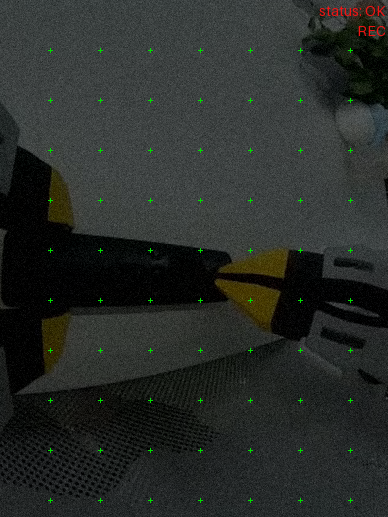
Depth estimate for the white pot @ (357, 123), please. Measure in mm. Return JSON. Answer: {"estimate_mm": 428}
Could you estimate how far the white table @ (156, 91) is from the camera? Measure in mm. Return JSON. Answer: {"estimate_mm": 164}
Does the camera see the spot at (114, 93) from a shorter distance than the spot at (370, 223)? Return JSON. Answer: {"estimate": true}
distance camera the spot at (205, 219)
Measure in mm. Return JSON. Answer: {"estimate_mm": 193}
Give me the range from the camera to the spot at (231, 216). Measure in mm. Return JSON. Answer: {"estimate_mm": 212}
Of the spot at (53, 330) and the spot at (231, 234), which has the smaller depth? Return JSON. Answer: {"estimate": "spot at (53, 330)"}
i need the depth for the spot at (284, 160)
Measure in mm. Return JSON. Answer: {"estimate_mm": 280}
